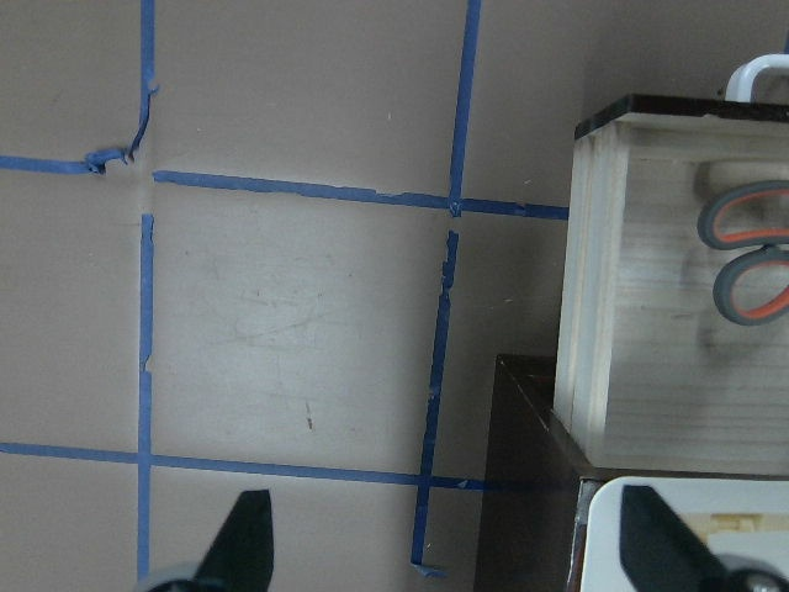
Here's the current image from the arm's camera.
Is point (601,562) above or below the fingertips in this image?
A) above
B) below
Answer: B
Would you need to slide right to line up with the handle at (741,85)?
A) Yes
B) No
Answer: A
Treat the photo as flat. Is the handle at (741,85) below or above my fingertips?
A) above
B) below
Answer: A
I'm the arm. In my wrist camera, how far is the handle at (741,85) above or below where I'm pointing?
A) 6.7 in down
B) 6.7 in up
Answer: B
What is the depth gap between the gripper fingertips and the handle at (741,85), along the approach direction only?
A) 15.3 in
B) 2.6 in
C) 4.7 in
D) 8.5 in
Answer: D
